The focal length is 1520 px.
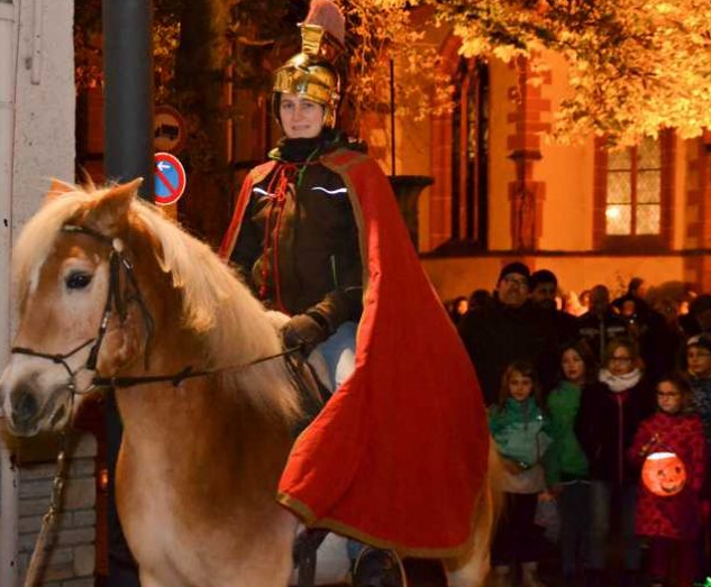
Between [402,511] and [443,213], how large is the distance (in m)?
24.6

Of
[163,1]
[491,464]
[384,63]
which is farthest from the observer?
[384,63]

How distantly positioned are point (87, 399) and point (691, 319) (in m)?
10.6

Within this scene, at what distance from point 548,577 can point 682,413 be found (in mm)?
1868

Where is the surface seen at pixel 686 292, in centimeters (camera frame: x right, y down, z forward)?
(598, -2, 2749)

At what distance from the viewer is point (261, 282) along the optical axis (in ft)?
20.1

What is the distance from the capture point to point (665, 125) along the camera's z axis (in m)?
19.4

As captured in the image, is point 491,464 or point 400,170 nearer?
point 491,464

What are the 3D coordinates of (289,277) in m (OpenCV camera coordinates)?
(-0.26, -0.06, 6.03)

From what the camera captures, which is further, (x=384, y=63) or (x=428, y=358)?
(x=384, y=63)

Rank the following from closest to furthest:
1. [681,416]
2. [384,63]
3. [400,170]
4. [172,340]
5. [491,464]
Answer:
1. [172,340]
2. [491,464]
3. [681,416]
4. [384,63]
5. [400,170]

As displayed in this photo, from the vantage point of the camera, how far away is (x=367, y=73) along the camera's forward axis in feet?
69.1

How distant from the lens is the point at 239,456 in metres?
5.44

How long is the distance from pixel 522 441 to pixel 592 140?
19692mm

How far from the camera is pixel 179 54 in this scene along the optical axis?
16.6 metres

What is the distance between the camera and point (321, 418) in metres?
5.43

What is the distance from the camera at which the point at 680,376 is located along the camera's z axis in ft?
33.2

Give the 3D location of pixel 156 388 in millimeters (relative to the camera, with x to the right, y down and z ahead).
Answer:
(-691, 332, 5301)

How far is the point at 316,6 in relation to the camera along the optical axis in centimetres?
631

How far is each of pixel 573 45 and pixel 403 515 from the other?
12576 mm

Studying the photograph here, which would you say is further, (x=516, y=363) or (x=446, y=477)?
(x=516, y=363)

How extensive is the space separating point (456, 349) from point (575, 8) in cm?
1236

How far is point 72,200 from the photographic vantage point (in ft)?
16.8
